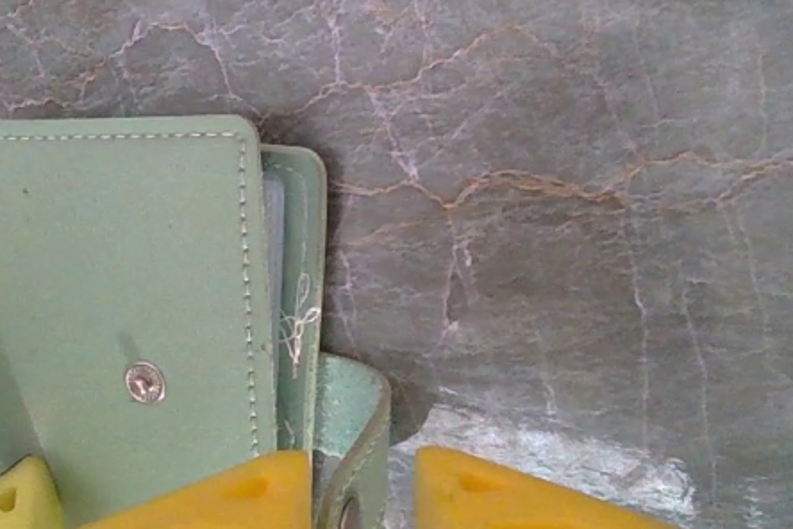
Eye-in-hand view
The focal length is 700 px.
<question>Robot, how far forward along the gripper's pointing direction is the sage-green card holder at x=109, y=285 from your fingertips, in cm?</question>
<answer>4.7 cm.</answer>
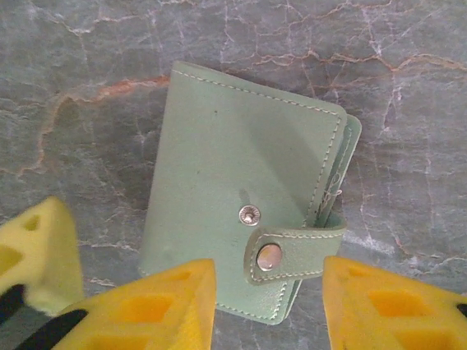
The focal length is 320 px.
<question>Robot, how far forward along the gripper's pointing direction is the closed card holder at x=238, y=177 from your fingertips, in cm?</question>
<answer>4.3 cm.</answer>
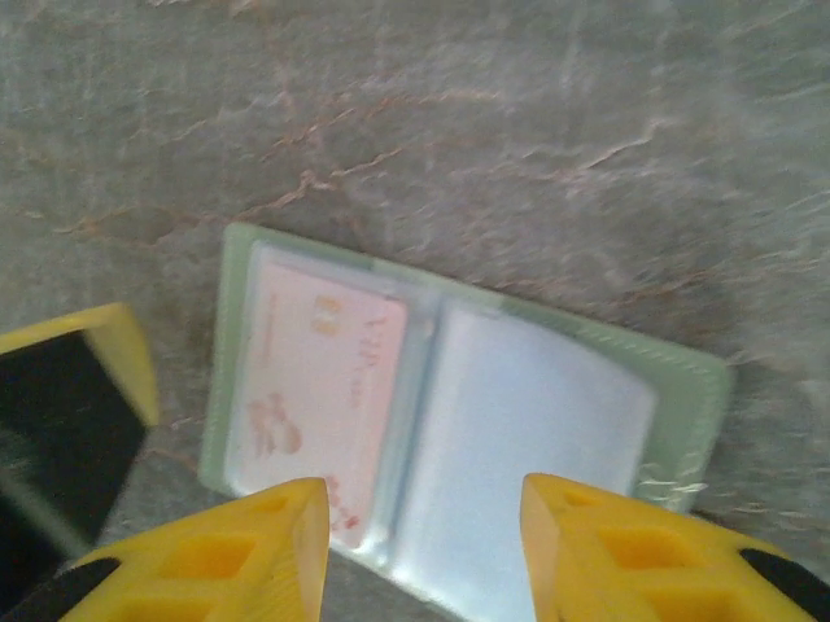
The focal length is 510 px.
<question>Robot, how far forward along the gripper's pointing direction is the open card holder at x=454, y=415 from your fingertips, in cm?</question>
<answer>4.8 cm.</answer>
